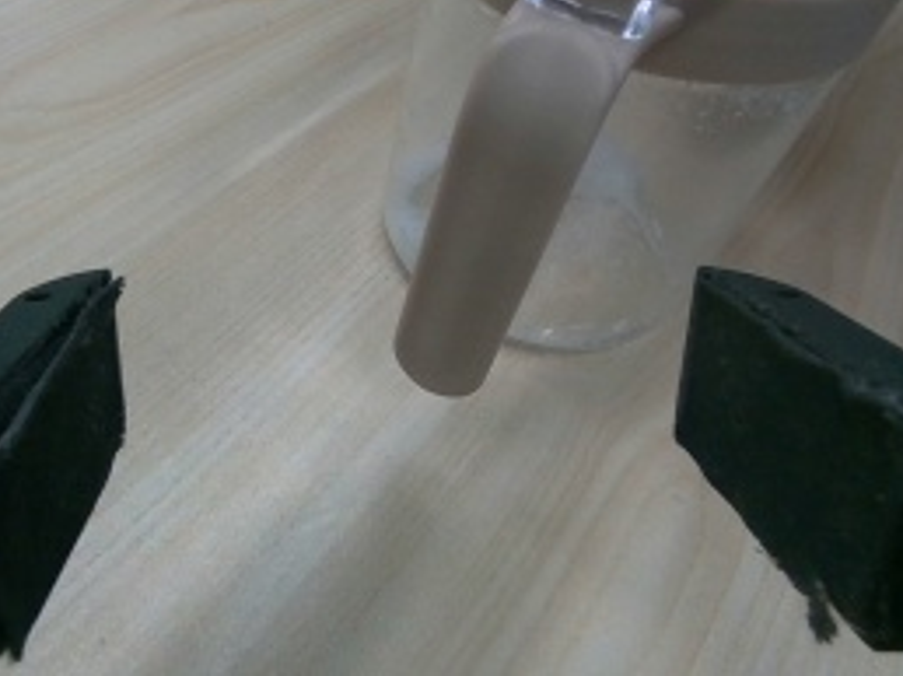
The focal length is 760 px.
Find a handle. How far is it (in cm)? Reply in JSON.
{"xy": [558, 64], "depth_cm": 9.5}
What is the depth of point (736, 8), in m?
0.105
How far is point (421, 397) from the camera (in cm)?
16.4
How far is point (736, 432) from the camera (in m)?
0.086
